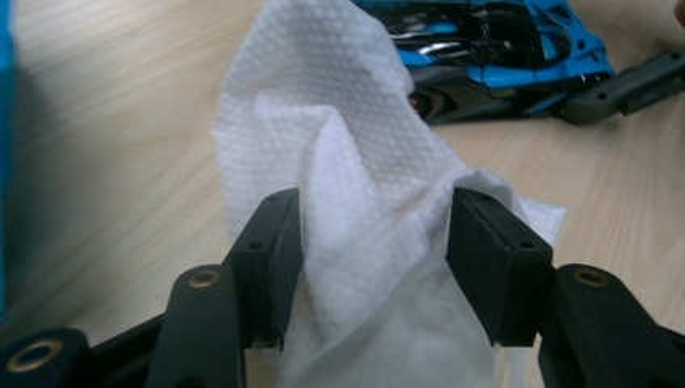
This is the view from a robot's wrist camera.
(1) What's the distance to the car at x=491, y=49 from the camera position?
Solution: 13.3 centimeters from the camera.
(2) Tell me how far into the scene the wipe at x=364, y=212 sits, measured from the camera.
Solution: Approximately 9.5 centimeters.
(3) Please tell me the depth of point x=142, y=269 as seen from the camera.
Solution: Estimated at 10.3 centimeters.
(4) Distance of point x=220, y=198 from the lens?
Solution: 11.3 centimeters, roughly.
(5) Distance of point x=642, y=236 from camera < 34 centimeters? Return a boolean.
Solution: True
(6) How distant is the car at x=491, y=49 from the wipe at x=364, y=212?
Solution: That's roughly 8.7 centimeters.
